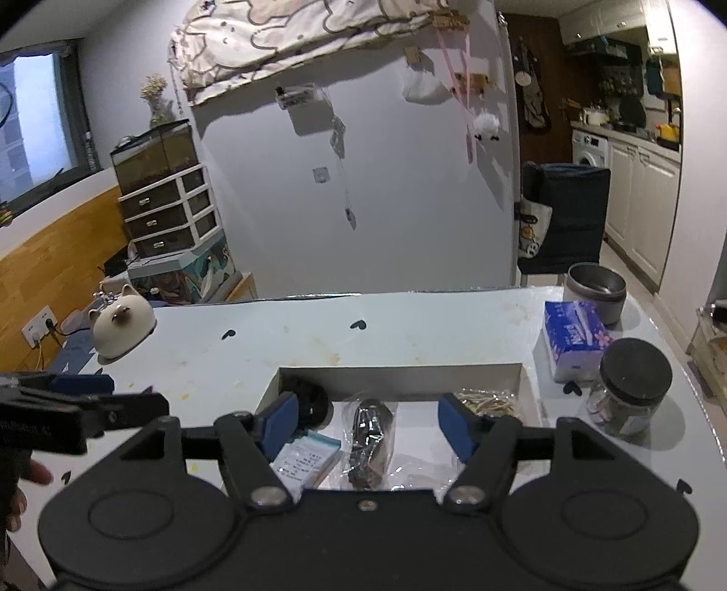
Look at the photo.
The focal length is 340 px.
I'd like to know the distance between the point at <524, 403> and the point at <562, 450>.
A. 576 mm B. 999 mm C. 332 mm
C.
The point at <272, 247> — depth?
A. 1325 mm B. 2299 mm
A.
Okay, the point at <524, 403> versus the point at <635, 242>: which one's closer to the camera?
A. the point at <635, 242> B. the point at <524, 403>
B.
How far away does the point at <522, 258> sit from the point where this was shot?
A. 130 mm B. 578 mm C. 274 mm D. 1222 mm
D.
